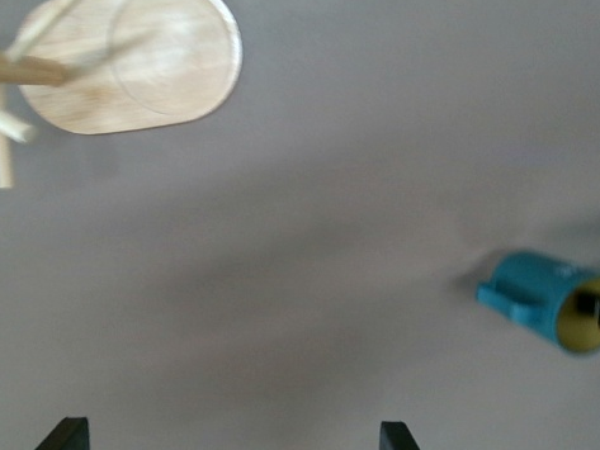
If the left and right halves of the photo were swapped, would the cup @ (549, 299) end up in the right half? no
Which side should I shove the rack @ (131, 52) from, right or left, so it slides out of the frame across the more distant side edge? left
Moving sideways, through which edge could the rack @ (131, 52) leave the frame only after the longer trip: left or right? right
